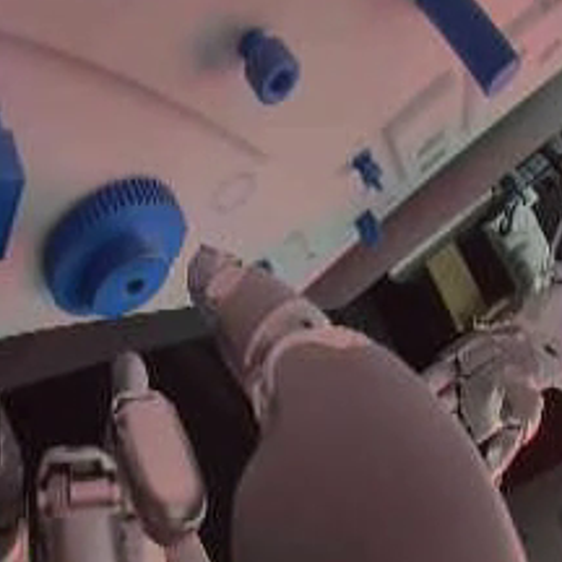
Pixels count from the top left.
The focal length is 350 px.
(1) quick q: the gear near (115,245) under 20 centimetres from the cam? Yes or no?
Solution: yes
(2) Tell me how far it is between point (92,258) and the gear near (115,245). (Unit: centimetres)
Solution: 1.0 centimetres
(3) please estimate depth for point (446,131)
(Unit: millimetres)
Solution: 267 millimetres
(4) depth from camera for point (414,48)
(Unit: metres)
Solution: 0.173 metres
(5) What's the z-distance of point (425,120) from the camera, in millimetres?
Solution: 231 millimetres
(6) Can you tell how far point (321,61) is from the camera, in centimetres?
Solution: 13.2 centimetres
